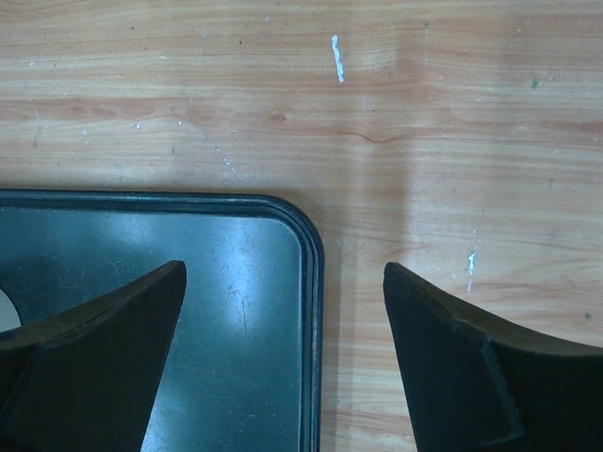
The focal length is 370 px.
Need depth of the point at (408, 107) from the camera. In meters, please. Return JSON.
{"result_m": 0.208}
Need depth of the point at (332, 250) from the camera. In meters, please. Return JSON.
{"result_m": 0.228}
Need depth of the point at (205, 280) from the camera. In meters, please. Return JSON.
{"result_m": 0.243}
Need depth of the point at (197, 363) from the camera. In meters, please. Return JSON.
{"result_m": 0.254}
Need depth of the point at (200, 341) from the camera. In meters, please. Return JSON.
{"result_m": 0.251}
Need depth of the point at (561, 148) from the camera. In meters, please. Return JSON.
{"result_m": 0.199}
